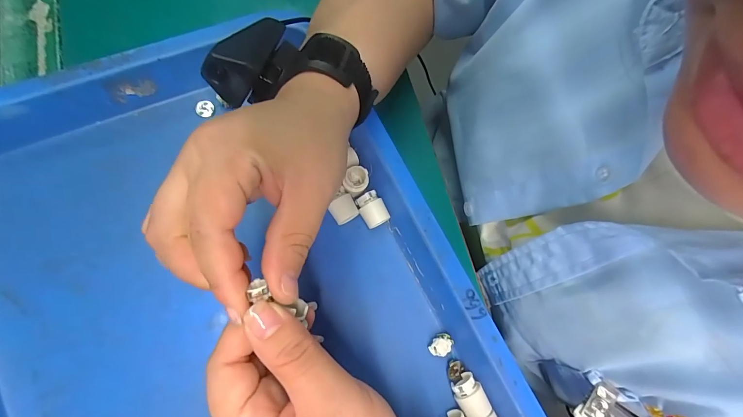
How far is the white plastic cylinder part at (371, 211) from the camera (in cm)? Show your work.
Endpoints: (365, 192), (381, 224)
Real size ≈ 2.9 cm
Size in pixels = √((381 - 365)² + (224 - 192)²) = 36 px
Focal length ≈ 350 px
Depth = focal length · real size / size in pixels = 350 · 2.9 / 36 = 28.2 cm
